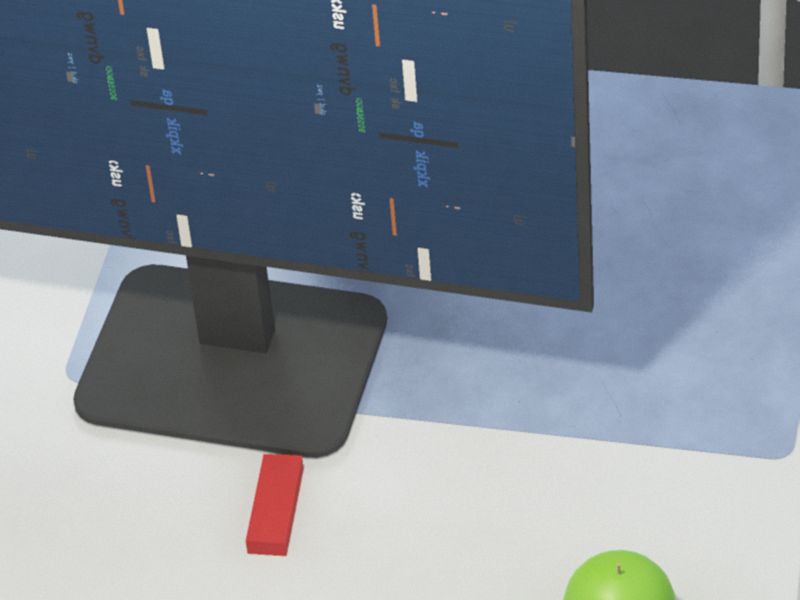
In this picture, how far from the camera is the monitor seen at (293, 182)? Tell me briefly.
Estimated at 2.30 meters.
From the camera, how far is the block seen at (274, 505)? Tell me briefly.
Roughly 2.35 meters from the viewpoint.
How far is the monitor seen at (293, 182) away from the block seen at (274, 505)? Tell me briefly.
Roughly 0.24 meters.
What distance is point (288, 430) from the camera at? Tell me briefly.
2.41 meters or so.
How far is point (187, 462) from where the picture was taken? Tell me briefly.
I'd estimate 2.41 meters.
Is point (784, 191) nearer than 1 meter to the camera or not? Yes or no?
No.
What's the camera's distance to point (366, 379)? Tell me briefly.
2.44 meters, roughly.
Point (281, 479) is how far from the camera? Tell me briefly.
The camera is 2.37 meters from point (281, 479).
